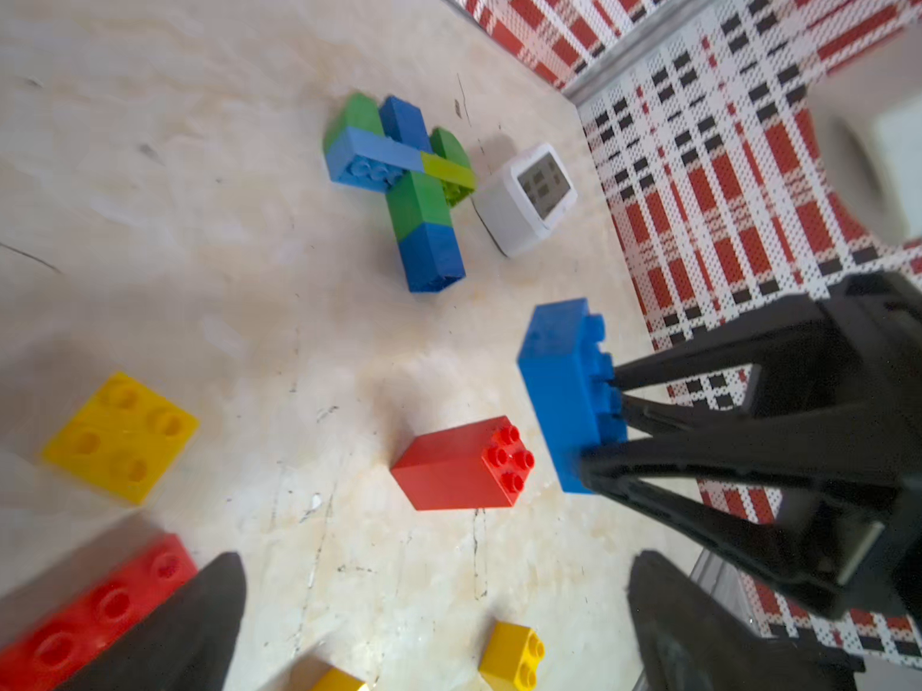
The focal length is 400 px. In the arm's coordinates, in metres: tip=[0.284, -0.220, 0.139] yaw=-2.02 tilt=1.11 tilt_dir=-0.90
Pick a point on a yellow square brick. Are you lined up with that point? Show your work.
Yellow square brick: at (117, 446)
Spot straight below the gripper: (249, 570)
Gap right in the picture ≈ -0.064 m
Gap up in the picture ≈ 0.034 m
Picture right, in the arm's axes = (cos(yaw), sin(yaw)) = (cos(-2.02), sin(-2.02)) = (-0.434, -0.901)
Picture up, in the arm's axes = (-sin(yaw), cos(yaw)) = (0.901, -0.434)
Move = gap right × picture right + gap up × picture up = -0.064 × (-0.434, -0.901) + 0.034 × (0.901, -0.434) = (0.058, 0.043) m
Goal = tip + move = (0.284, -0.220) + (0.058, 0.043) = (0.342, -0.177) m
Distance to move = √(0.058² + 0.043²) = 0.072 m
Lined up (within 0.02 m)? 0.072 ≥ 0.02, so no
